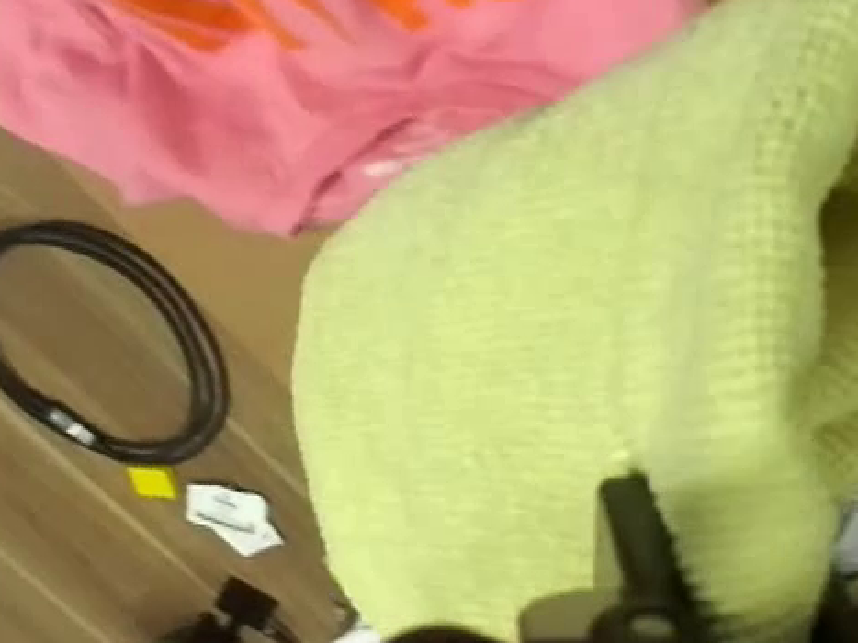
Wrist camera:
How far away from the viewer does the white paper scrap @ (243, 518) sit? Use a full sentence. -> Measured from the camera, the white paper scrap @ (243, 518) is 106.9 cm away.
